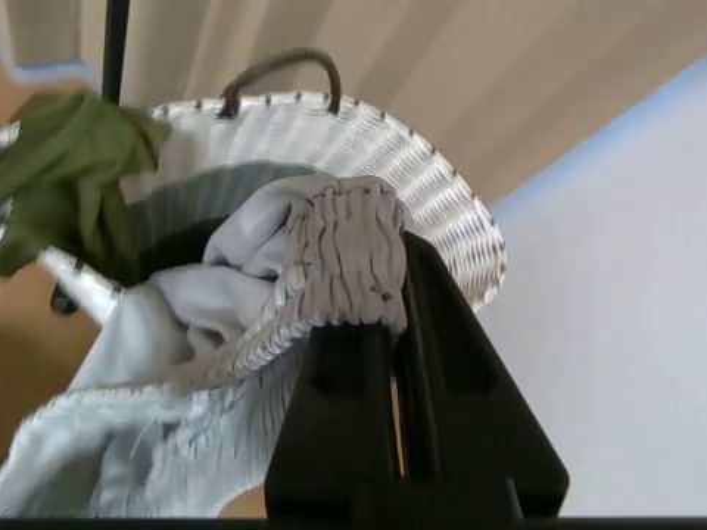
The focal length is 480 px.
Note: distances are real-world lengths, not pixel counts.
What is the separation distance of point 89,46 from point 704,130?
100.1cm

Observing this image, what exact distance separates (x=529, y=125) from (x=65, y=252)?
78.4cm

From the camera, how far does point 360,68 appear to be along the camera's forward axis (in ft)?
2.593

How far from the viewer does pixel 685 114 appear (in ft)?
2.330

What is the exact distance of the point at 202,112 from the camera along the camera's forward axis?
0.432 metres

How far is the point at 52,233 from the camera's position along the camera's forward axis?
1.119ft

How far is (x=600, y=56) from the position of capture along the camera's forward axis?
0.732 m

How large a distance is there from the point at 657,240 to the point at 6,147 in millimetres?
779

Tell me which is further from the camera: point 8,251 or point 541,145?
point 541,145

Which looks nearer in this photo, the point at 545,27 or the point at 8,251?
the point at 8,251

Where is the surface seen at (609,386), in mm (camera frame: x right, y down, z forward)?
(376, 179, 703)

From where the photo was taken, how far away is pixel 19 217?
1.069 feet

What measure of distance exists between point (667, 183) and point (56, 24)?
40.14 inches

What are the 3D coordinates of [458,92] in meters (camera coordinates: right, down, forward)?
(0.179, -0.293, 0.813)

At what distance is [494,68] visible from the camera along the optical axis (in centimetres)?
76.5

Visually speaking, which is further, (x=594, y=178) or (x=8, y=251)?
(x=594, y=178)

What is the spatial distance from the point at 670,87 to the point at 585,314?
0.375 m

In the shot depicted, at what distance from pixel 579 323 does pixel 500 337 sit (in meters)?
0.182

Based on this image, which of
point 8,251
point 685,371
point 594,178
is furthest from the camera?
point 594,178

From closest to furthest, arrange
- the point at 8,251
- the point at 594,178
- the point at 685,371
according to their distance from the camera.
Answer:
the point at 8,251 → the point at 685,371 → the point at 594,178

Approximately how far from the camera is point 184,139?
45.1 cm

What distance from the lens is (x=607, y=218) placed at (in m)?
0.789

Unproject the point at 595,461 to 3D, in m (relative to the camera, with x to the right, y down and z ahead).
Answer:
(0.356, 0.289, 0.701)
